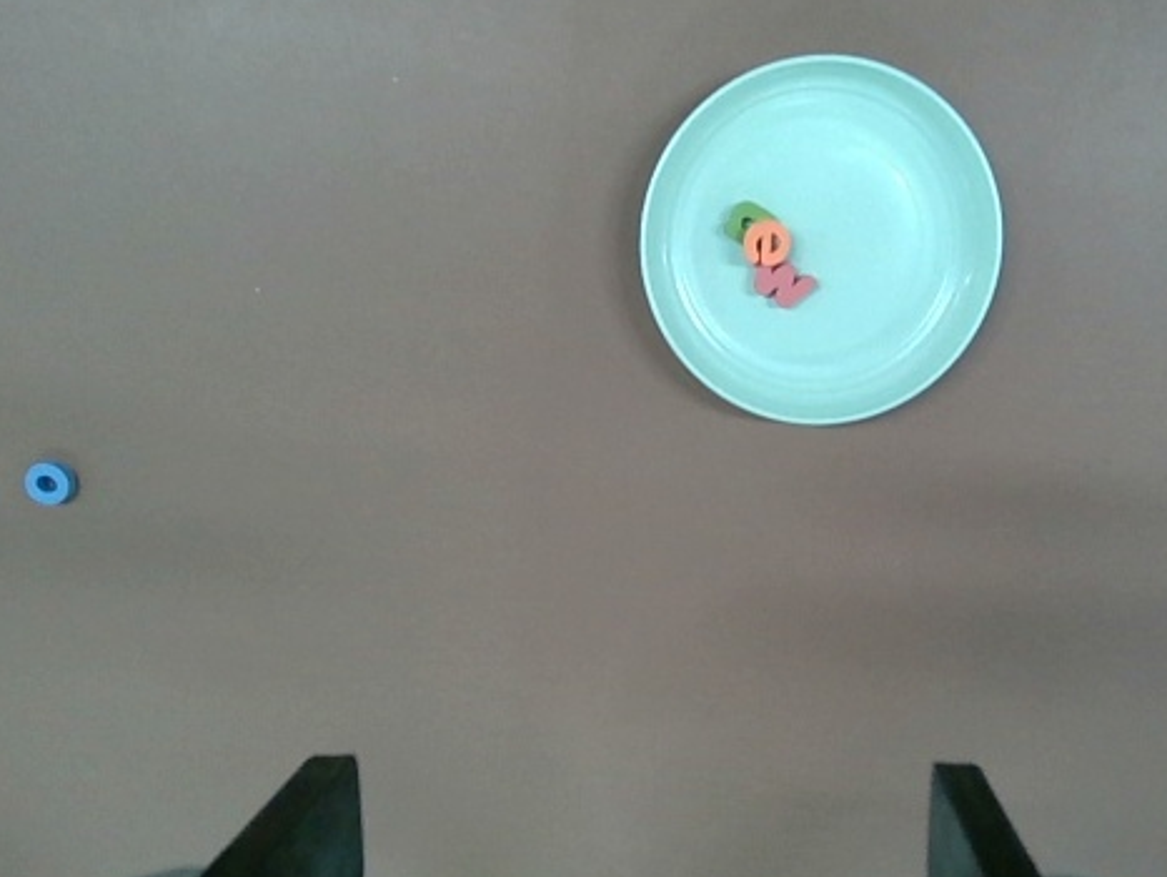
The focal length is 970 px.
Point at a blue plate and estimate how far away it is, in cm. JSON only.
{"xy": [842, 146], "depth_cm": 53.3}
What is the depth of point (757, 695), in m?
0.61
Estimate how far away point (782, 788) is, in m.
0.63
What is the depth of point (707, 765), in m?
0.62
